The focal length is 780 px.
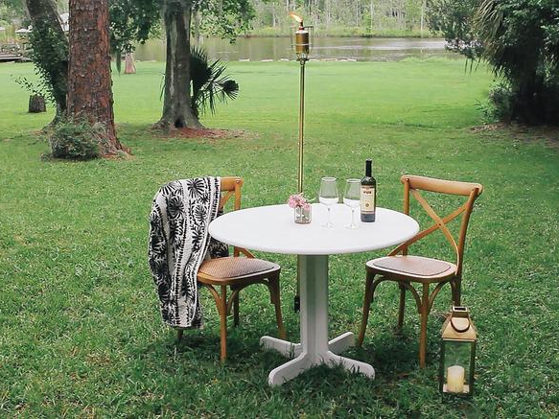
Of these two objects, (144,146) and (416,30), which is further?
(416,30)

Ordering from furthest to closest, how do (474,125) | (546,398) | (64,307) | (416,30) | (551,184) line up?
1. (416,30)
2. (474,125)
3. (551,184)
4. (64,307)
5. (546,398)

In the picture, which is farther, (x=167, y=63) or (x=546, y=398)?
(x=167, y=63)

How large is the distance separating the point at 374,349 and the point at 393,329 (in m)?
0.34

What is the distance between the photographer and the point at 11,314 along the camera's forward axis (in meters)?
4.54

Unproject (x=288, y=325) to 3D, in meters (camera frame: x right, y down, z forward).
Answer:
(0.05, 0.65, 4.39)

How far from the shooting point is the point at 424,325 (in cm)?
371

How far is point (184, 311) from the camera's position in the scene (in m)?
3.82

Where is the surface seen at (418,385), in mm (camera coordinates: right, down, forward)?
(637, 808, 3548)

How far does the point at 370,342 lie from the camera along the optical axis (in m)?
4.11

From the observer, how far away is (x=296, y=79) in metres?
26.2

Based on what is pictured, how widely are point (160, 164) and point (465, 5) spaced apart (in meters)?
7.17

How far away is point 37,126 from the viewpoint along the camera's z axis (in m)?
14.5

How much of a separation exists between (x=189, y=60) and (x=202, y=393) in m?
10.1

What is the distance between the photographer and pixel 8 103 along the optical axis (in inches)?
752

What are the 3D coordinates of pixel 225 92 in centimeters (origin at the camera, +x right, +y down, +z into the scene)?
(-90, -197, 1312)

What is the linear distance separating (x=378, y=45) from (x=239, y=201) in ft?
160

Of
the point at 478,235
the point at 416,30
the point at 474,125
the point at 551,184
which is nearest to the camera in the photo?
the point at 478,235

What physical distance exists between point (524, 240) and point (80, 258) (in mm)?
3406

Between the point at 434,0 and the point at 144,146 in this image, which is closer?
the point at 144,146

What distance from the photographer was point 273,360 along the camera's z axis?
383 cm

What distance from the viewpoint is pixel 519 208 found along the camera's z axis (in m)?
7.26

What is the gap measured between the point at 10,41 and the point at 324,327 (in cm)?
5244
